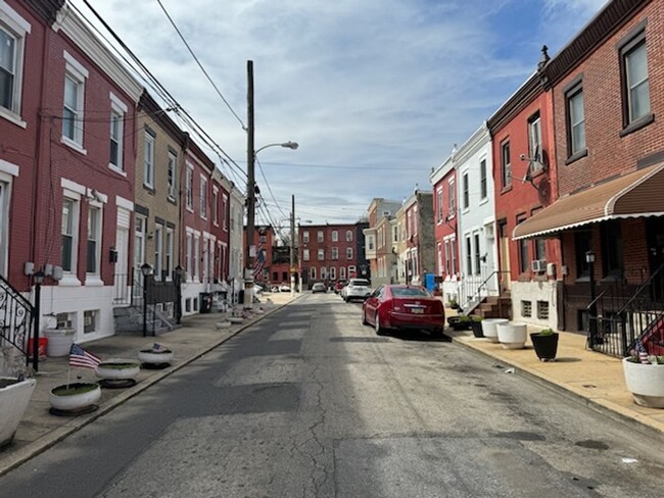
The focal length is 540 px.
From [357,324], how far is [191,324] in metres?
5.97

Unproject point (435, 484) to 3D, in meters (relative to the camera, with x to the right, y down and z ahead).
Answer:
(0.84, 1.92, 4.40)

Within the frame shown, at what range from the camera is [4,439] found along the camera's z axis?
5.30 m

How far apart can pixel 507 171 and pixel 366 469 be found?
16.6m

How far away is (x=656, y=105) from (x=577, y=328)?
19.8 ft

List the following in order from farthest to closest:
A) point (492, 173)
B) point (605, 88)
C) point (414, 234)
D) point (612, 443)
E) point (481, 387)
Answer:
point (414, 234) → point (492, 173) → point (605, 88) → point (481, 387) → point (612, 443)

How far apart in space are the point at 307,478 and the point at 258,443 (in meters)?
1.11

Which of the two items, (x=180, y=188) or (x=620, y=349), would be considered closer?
(x=620, y=349)

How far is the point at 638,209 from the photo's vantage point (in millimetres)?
9242

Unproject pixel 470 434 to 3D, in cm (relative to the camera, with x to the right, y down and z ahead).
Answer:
(149, 200, 583)

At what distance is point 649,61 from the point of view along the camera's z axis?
1089 cm

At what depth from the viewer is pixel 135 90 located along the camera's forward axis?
662 inches

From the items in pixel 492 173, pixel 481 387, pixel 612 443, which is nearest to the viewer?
pixel 612 443

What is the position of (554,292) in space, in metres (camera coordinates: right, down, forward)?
(6.23, 1.22, 15.17)

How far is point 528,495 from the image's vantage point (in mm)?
4207

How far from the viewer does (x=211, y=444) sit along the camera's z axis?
553 cm

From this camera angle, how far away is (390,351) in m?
12.4

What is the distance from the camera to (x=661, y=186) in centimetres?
943

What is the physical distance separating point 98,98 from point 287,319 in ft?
37.7

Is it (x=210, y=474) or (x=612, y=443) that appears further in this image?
(x=612, y=443)

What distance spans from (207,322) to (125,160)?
6720 millimetres

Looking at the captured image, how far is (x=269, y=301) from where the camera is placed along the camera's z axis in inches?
1506

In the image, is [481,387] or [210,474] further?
[481,387]
